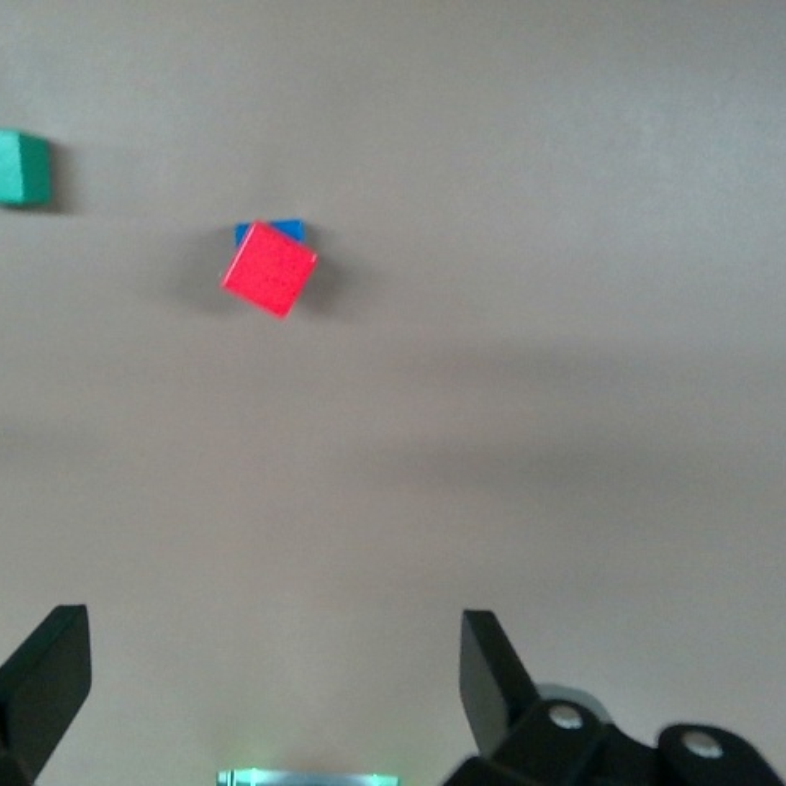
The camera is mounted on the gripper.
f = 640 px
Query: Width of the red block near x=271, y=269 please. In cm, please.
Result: The red block near x=271, y=269: about 4.9 cm.
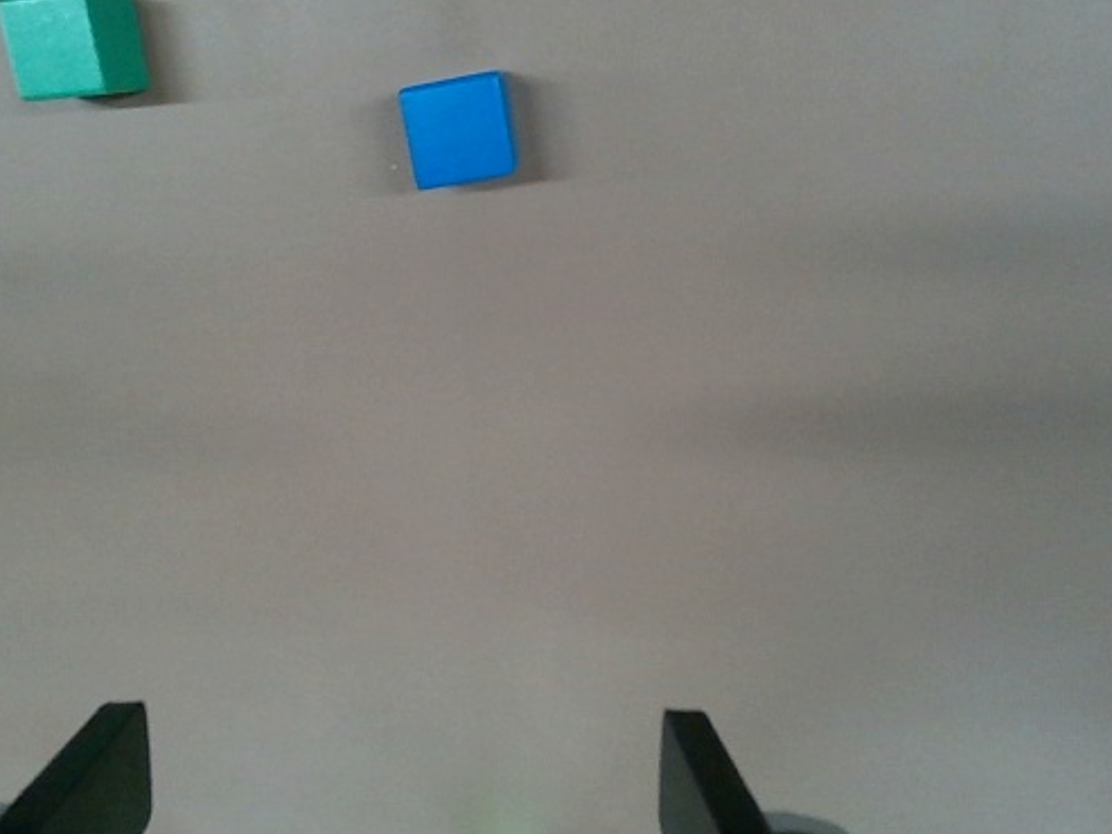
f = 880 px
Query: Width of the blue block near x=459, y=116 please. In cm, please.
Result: The blue block near x=459, y=116: about 5.1 cm.
